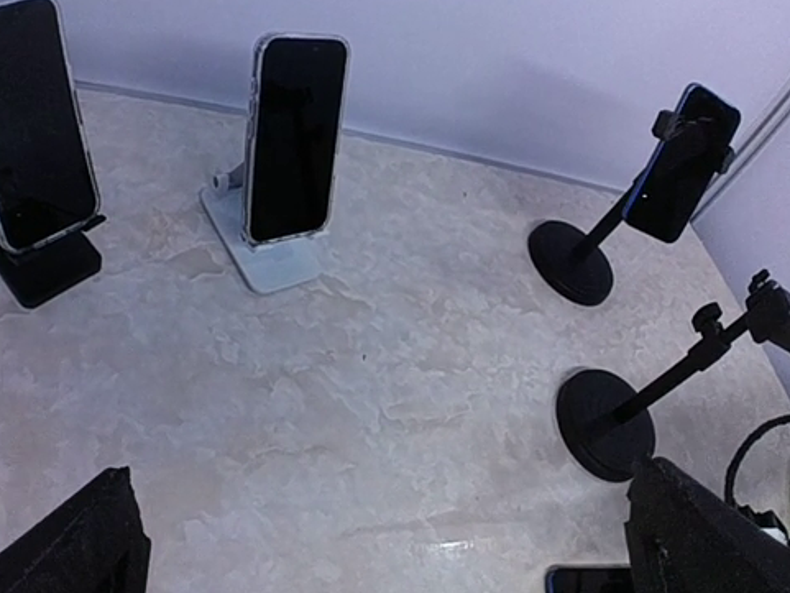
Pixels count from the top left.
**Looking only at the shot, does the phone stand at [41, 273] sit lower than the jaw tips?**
no

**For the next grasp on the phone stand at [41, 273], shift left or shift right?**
left

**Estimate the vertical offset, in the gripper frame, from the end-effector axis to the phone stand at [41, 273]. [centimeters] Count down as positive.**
10.4

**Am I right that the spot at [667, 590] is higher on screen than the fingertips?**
no

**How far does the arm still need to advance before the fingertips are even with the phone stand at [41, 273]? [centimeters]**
23.9

